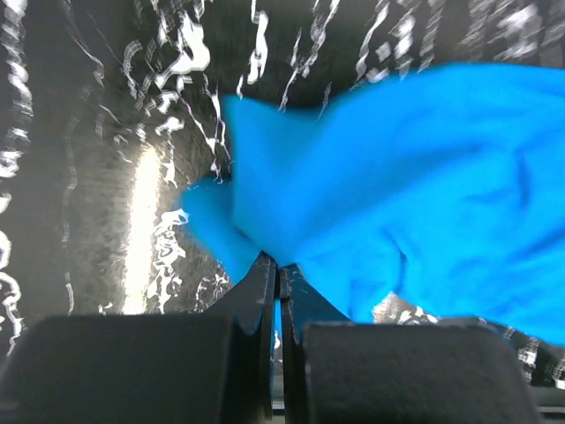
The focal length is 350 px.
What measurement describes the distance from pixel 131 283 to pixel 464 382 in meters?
0.31

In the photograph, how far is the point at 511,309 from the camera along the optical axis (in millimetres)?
318

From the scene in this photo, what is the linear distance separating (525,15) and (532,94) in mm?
95

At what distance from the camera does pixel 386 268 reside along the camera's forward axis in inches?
11.16

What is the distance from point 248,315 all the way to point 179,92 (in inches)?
9.74

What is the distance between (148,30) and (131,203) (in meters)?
0.14

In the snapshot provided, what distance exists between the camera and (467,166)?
277mm

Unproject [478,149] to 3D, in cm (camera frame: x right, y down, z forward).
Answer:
(16.1, -5.4, 28.2)

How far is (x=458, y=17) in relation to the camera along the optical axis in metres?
0.31

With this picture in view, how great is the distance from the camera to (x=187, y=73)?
10.94 inches

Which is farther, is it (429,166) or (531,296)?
(531,296)

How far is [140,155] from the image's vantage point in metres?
0.28

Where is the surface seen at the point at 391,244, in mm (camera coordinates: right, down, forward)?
(89, 24, 285)

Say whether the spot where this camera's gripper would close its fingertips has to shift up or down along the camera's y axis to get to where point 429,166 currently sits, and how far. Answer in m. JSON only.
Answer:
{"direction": "up", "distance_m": 0.057}

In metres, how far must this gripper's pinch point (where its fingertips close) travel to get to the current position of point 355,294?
0.14

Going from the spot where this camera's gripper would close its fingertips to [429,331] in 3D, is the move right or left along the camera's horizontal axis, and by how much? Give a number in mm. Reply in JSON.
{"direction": "right", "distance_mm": 16}

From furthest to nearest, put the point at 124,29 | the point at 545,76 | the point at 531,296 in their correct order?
the point at 531,296 → the point at 545,76 → the point at 124,29

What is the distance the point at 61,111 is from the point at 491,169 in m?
0.35

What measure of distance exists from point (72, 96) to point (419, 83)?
27.4cm

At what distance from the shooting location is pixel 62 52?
0.26 meters

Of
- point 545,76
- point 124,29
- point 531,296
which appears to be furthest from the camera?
point 531,296

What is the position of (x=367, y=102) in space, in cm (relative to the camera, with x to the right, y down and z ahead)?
(6.4, -8.6, 26.2)

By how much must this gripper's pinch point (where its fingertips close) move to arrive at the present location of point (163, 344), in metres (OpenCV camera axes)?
(-0.010, -0.007, -0.116)

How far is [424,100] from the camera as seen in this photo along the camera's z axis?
27.5 cm

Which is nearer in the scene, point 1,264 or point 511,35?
point 1,264

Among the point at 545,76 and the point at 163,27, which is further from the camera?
the point at 545,76

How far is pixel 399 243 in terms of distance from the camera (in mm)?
284
